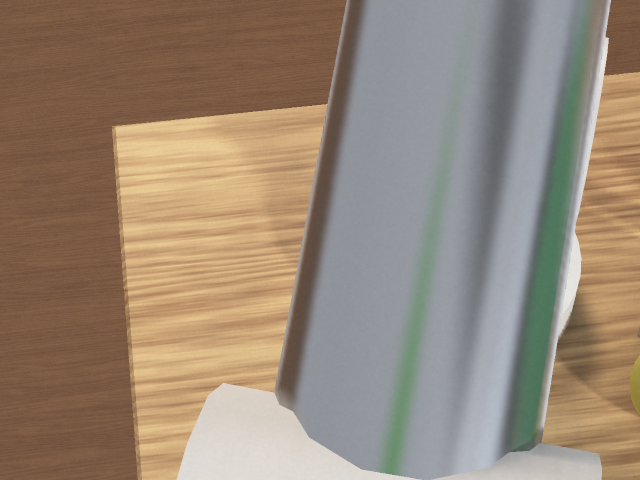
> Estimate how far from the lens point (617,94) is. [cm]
~85.0 cm.
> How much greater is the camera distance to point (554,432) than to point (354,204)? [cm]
~39.0 cm.
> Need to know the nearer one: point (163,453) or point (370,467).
Point (370,467).
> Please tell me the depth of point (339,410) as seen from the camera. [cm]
~34.3 cm.
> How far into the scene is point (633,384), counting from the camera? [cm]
~72.7 cm.
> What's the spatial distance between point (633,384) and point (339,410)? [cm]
~40.8 cm.
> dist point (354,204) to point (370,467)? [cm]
~5.6 cm.
